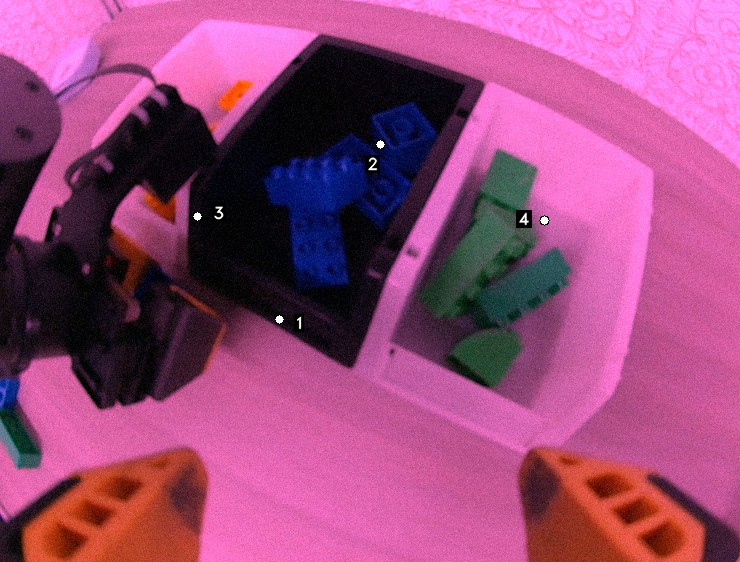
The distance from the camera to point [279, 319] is 21.1 cm.
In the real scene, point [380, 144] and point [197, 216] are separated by 12.4 cm, point to point.
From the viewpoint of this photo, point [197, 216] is 20.0 cm away.
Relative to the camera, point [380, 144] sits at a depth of 24.3 cm.
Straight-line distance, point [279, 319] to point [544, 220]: 19.2 cm.
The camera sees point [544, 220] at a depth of 25.5 cm.
